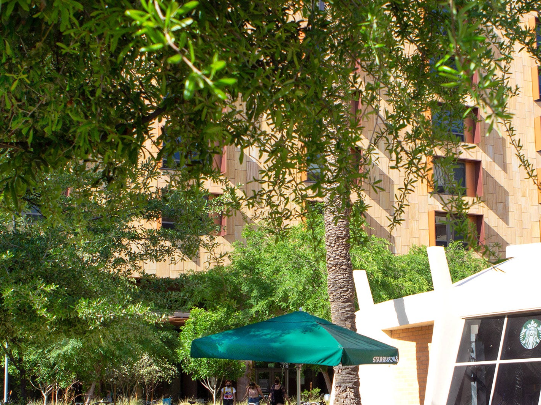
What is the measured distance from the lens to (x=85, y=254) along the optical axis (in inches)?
570

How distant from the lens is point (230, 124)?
11.5 ft

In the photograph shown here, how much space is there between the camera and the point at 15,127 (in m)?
3.05

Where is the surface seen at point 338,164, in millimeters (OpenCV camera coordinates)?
(345, -194, 3986)

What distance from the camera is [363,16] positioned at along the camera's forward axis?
124 inches

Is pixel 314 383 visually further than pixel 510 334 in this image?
Yes

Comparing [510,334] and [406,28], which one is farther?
[510,334]

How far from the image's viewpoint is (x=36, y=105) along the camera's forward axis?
3.22 m

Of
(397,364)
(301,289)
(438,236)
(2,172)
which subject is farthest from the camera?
(438,236)

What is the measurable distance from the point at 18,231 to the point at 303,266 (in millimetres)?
20986

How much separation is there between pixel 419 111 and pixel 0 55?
1.95m

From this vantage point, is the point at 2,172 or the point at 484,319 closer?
the point at 2,172

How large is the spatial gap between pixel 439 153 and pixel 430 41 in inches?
346

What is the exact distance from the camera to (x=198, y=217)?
530 cm

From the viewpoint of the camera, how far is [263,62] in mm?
3450

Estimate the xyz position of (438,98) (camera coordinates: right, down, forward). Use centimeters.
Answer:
(86, -53, 401)

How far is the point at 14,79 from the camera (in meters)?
2.98

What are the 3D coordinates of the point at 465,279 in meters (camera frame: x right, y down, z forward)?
(3.98, 1.58, 15.93)

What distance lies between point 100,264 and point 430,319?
7.71 meters

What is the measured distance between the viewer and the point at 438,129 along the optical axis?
3918 mm

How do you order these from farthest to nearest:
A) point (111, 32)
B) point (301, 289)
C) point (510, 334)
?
point (301, 289) → point (510, 334) → point (111, 32)

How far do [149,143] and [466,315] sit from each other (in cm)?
759

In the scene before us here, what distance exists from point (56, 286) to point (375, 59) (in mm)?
6669
